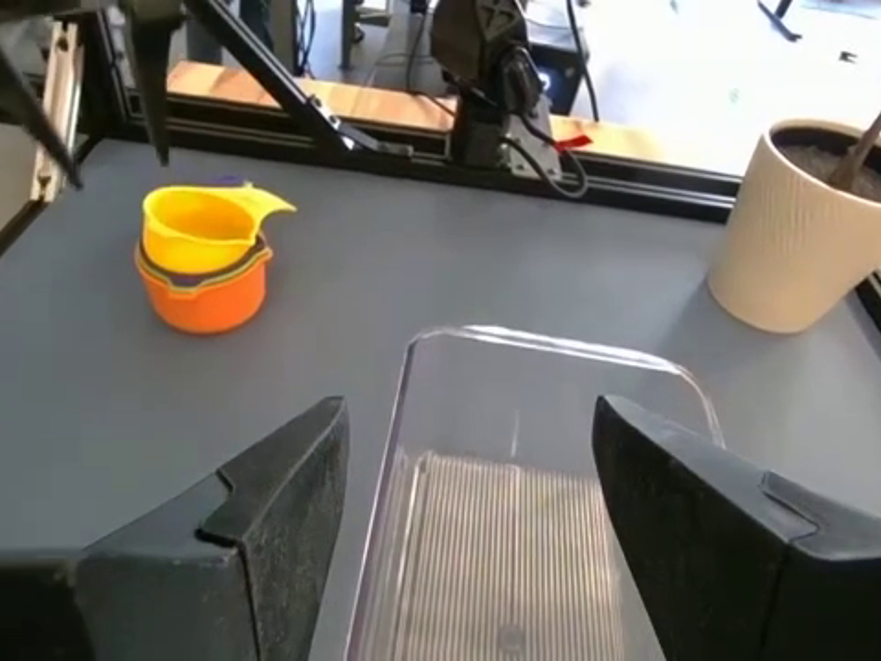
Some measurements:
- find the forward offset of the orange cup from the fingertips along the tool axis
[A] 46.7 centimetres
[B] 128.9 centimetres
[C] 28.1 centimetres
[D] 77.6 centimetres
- [C] 28.1 centimetres
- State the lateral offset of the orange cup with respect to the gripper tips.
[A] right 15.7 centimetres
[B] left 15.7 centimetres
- [B] left 15.7 centimetres
